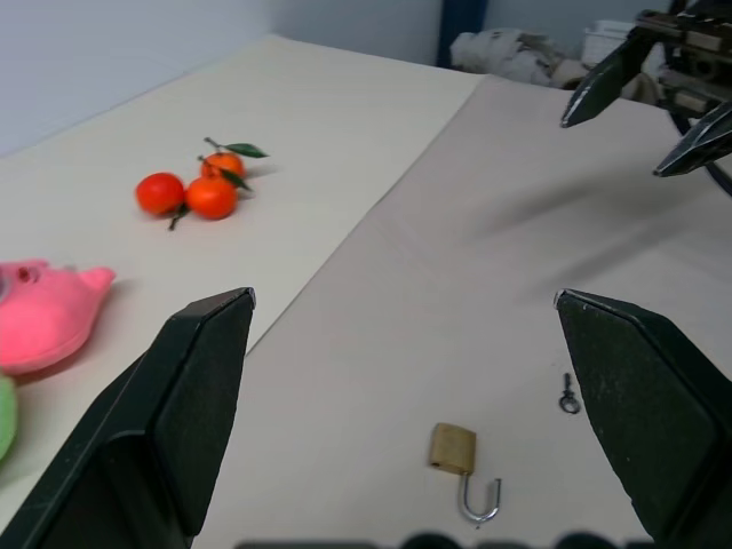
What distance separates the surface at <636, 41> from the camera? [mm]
246 millimetres
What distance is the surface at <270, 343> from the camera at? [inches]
11.7 inches
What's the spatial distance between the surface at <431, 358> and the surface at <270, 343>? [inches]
4.2 inches
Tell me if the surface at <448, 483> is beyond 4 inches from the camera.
yes
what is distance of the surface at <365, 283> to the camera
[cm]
34.1 centimetres
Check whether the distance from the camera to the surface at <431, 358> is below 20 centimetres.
no
